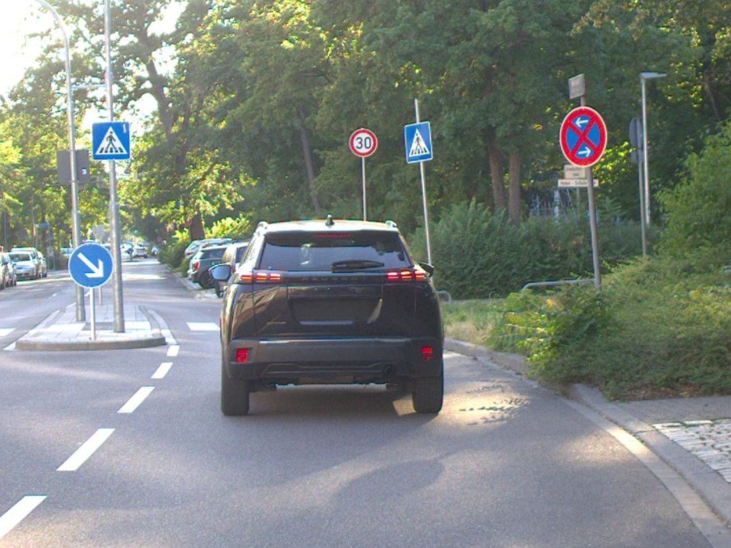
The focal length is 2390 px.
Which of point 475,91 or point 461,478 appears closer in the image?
point 461,478

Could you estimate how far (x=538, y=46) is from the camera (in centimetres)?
5180

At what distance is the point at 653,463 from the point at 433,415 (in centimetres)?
383

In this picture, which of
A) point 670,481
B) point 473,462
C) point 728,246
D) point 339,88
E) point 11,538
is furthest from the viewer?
point 339,88

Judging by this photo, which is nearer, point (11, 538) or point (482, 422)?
point (11, 538)

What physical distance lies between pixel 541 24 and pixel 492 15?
1.79 meters

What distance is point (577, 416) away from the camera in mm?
18580

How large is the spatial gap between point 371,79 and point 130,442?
43719 mm

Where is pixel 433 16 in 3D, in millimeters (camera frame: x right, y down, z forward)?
(1439, -5366, 50219)

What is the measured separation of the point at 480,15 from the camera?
50.7 meters

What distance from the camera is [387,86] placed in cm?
5829

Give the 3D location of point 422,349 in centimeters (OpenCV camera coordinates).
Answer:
(43, 56, 1805)

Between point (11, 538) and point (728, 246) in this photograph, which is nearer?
point (11, 538)

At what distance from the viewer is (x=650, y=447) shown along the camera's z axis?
16043mm

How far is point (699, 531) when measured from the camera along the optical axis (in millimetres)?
12036

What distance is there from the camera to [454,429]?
17.6 meters

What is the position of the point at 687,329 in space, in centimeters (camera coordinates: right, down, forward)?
(277, 47, 2074)

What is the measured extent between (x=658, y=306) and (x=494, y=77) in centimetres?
3027

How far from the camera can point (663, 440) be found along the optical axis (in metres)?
16.6

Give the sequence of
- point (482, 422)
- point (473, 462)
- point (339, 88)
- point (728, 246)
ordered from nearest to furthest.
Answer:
point (473, 462)
point (482, 422)
point (728, 246)
point (339, 88)

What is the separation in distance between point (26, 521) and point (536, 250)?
3902 cm

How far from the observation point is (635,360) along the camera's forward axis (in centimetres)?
2051

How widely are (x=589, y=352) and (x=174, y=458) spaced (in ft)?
21.0
